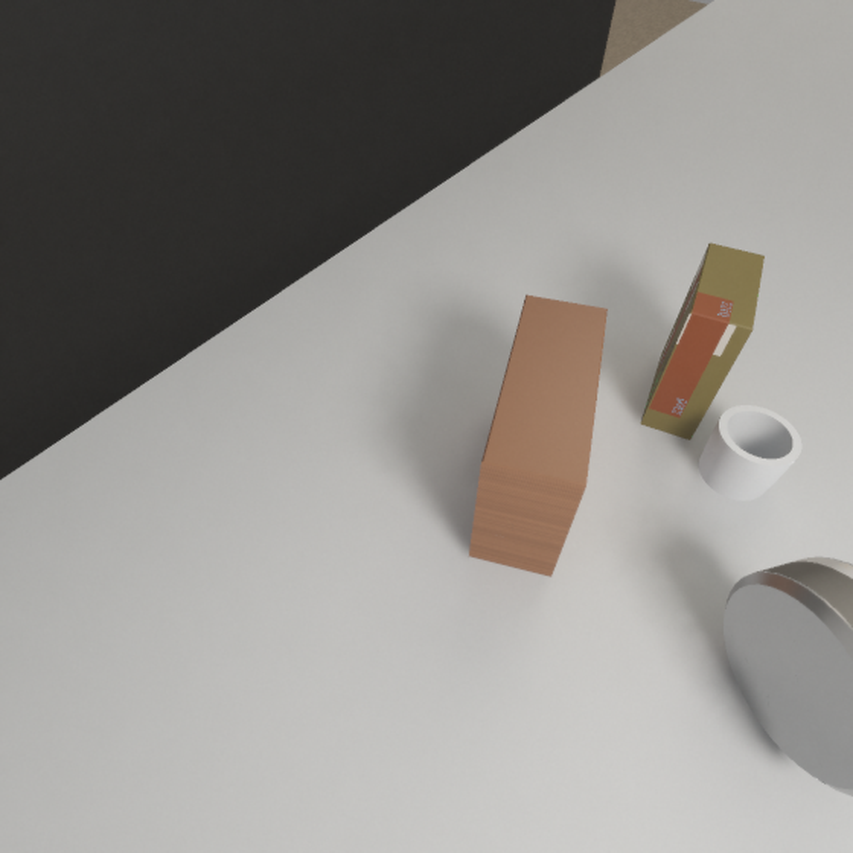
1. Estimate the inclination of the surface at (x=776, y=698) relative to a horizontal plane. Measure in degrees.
90 deg
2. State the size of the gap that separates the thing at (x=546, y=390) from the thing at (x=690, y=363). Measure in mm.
41 millimetres
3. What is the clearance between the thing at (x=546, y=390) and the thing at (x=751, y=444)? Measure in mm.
75 millimetres
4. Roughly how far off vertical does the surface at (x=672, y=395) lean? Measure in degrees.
0 deg
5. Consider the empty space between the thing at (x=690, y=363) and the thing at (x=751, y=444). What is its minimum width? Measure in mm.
9 millimetres
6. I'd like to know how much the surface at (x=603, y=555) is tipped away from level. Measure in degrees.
0 deg
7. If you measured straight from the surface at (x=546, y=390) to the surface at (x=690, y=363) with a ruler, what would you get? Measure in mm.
106 millimetres
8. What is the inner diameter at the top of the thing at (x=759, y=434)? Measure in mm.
34 millimetres
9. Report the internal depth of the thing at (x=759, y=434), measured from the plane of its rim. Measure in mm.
32 millimetres
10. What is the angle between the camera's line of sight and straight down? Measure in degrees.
40 deg
